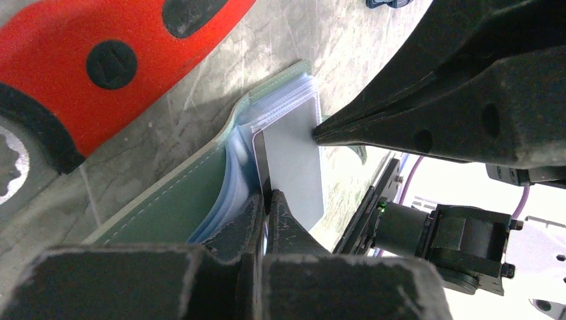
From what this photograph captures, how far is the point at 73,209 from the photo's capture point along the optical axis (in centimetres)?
9.1

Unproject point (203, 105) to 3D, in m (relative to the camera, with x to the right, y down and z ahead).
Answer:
(-0.034, -0.025, 0.124)

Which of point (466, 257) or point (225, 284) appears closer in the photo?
point (225, 284)

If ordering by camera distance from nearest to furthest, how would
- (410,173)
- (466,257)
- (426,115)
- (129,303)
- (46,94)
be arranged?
(129,303)
(46,94)
(426,115)
(466,257)
(410,173)

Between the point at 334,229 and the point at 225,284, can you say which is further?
the point at 334,229

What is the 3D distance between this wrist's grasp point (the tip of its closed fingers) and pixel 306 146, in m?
0.04

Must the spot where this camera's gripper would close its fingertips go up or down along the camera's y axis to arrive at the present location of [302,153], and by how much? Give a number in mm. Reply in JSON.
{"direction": "up", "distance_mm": 22}

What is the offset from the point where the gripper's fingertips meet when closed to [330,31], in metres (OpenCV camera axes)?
(0.039, -0.107, 0.048)

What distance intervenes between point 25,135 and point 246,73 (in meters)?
0.09

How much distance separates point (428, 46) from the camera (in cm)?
8.5

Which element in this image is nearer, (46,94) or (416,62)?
(46,94)

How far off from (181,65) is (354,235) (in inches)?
11.37

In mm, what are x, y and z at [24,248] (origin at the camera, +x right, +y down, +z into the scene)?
(-75, 25, 83)

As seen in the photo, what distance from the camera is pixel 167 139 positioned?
11.4 centimetres

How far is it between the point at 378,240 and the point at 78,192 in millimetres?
335

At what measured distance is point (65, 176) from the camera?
0.286 feet

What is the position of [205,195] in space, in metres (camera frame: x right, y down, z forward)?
(-0.033, 0.015, 0.125)

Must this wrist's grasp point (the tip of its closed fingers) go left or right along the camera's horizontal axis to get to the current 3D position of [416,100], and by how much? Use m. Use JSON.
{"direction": "right", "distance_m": 0.053}

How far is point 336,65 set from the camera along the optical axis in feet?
0.71

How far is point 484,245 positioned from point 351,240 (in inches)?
5.10

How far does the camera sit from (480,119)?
0.223 feet

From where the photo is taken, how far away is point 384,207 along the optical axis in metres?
0.36

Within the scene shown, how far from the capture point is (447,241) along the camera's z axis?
0.986 ft

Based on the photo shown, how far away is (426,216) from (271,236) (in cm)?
31.1

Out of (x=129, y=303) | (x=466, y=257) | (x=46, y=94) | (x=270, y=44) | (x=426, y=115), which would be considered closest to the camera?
(x=129, y=303)

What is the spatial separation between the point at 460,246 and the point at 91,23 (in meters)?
0.34

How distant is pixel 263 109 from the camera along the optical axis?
138 millimetres
